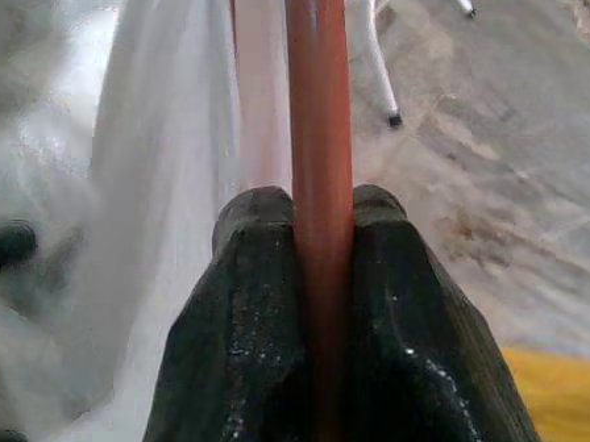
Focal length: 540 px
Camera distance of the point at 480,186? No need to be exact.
46 inches

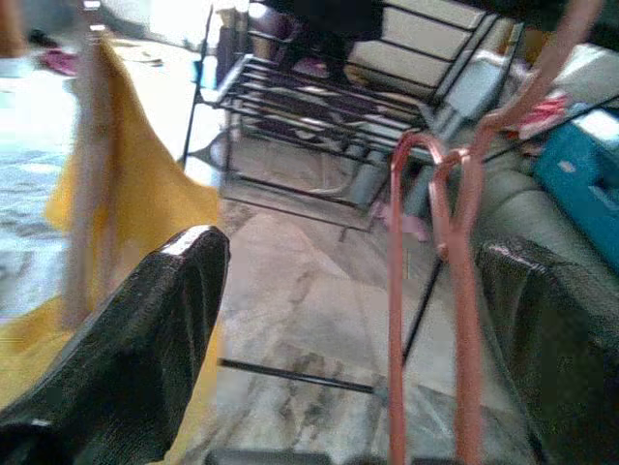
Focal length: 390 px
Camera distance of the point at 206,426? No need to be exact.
32 inches

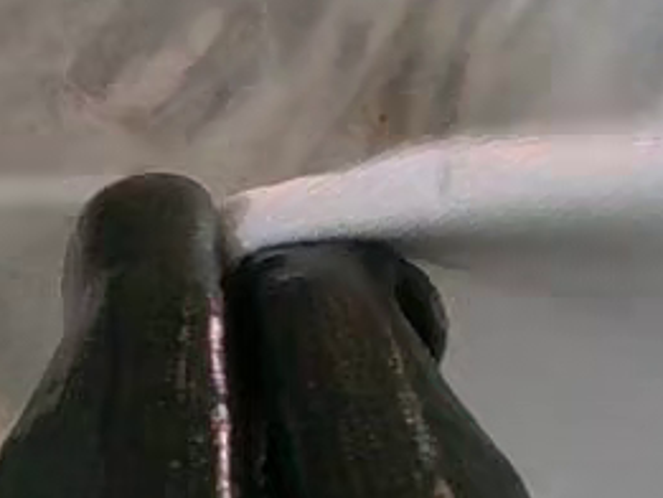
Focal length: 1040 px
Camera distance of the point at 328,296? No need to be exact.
3 inches

